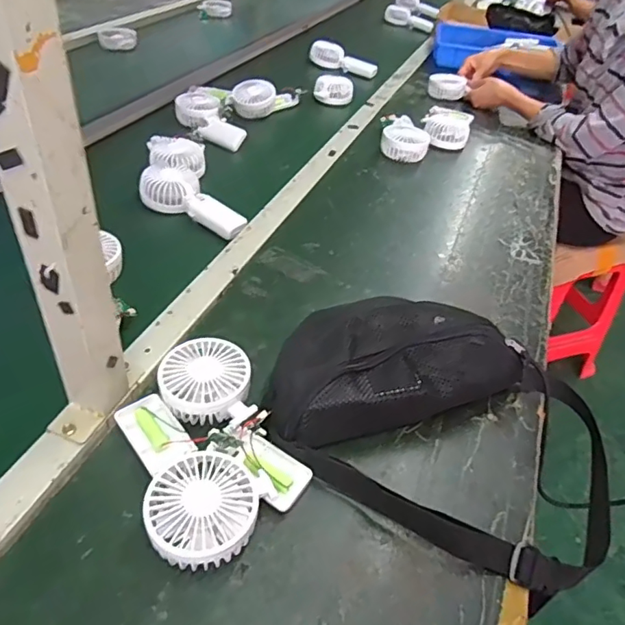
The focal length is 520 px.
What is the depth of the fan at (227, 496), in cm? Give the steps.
Edges: (154, 549), (272, 444)
True size ≈ 13.4 cm
Size in pixels = √((272 - 154)² + (549 - 444)²) = 158 px
Distance = focal length × true size / size in pixels = 520 × 13.4 / 158 = 44.1 cm
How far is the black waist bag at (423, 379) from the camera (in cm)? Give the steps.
Edges: (286, 338), (610, 543)
True size ≈ 38.6 cm
Size in pixels = √((610 - 286)² + (543 - 338)²) = 383 px
Distance = focal length × true size / size in pixels = 520 × 38.6 / 383 = 52.4 cm
